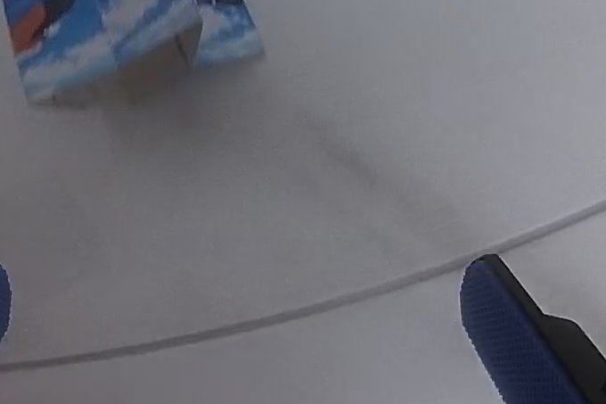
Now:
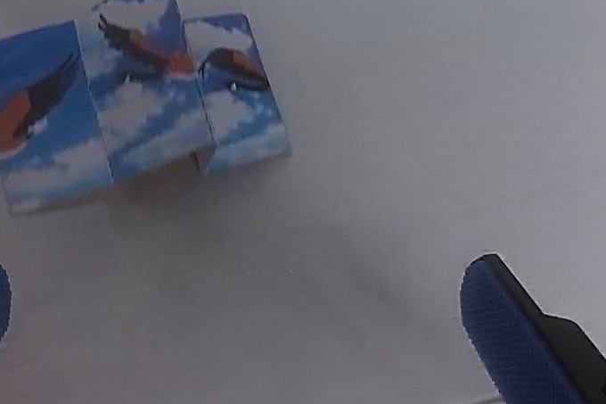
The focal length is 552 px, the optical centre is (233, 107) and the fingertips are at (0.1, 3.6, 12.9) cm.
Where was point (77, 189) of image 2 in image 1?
[86, 75]
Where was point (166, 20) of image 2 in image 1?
out of view
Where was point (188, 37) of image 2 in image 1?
out of view
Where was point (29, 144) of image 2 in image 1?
[45, 44]
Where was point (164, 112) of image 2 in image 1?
[158, 4]
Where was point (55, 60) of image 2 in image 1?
out of view
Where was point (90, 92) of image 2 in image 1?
out of view
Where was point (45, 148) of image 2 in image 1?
[59, 46]
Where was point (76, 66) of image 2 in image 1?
out of view
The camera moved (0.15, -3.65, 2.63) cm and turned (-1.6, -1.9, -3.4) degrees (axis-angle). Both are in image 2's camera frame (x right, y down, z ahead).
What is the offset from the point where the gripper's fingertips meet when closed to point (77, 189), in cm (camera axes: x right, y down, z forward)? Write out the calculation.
Match in image 1: (86, 75)
Lens distortion: small
Without the rotation = (86, 75) rotated by (1.6, 1.9, 3.4) degrees = (108, 52)
Parallax in y = 52 - 189 = -137 px
Pixels from centre = 52 - 107 = -55 px
Depth = (focal length · move down - pixels from centre · move ahead) / parallax = (552 · (-3.65) - (-55) · 2.63) / (-137) = (-2014.8 - (-144.65)) / (-137) = -1870.15 / (-137) = 13.7 cm
Right of the camera ≈ -4.0 cm
Down from the camera ≈ 2.1 cm
From the fingertips = (right, down, depth) - fingertips = (-4.0, 2.1, 13.7) - (0.1, 3.6, 12.9) = (-4.1, -1.5, 0.8) cm
Would closing now pinch that exact spot? maybe
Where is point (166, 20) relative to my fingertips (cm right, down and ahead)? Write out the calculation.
Match in image 1: out of view, so can't triangulate
Depth ≈ 13.6 cm
Right of the camera = (x - centre x) · depth / focal length = (166 - 233) · 13.6 / 552 = -1.7 cm
Down from the camera = (y - centre y) · depth / focal length = (20 - 107) · 13.6 / 552 = -2.1 cm
From the fingertips = (right, down, depth) - fingertips = (-1.7, -2.1, 13.6) - (0.1, 3.6, 12.9) = (-1.8, -5.7, 0.7) cm
Would closing now pinch that exact spot? no
